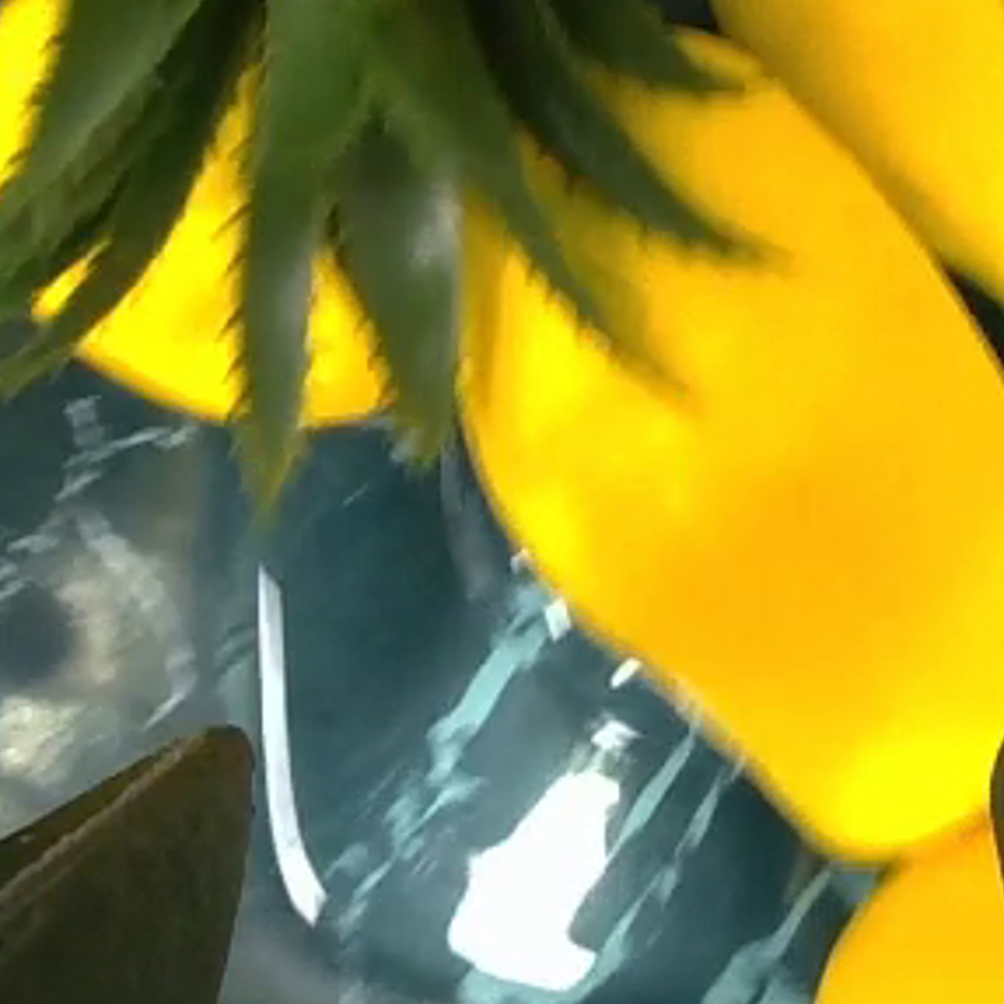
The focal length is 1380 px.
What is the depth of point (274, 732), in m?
0.250
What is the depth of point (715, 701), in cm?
18.2
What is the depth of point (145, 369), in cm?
19.2
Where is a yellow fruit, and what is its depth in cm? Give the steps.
Location: (816, 529)
Edge pixels: (589, 628), (960, 309)
Size in pixels = √((960 - 589)² + (628 - 309)²) = 489 px
Real size ≈ 6.2 cm
Depth = focal length × real size / size in pixels = 1380 × 6.2 / 489 = 17.5 cm
